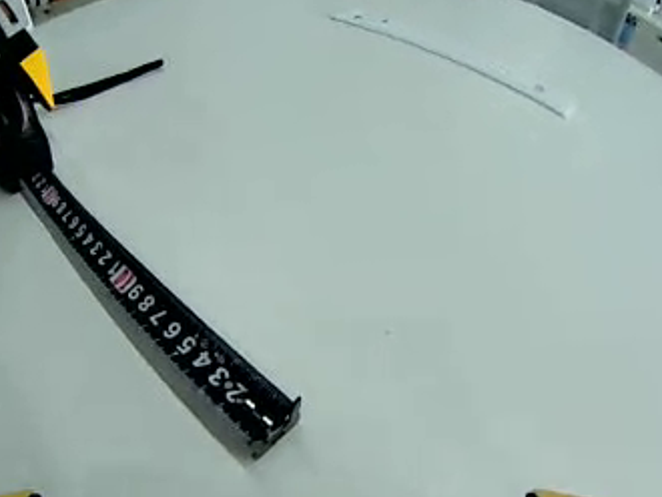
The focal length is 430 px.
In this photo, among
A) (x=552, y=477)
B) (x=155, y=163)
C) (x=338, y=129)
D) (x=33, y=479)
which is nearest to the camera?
(x=33, y=479)

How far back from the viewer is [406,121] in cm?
30.5

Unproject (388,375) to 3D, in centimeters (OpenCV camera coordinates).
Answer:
(2.4, 5.2, 17.0)

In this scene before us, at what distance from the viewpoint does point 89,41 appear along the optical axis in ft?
1.389

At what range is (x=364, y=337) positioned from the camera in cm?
18.1

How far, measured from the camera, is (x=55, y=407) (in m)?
0.142

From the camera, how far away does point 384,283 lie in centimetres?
20.2

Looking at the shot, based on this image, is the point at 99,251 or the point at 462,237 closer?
the point at 99,251

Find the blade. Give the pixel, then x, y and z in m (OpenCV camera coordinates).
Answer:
(163, 331), at (-0.068, 0.033, 0.160)

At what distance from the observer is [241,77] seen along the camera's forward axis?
0.338 m

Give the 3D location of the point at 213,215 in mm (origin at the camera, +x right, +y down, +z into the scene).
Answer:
(-63, -19, 223)

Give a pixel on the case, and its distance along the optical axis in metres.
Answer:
(9, 137), 0.206 metres

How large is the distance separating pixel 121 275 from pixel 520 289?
0.199m

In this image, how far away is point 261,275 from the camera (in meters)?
0.199

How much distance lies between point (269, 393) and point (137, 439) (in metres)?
0.058

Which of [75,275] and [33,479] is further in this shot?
[75,275]

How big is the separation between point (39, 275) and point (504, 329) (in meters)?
0.240

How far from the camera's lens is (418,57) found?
15.77 inches

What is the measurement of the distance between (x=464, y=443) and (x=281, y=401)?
0.077 metres
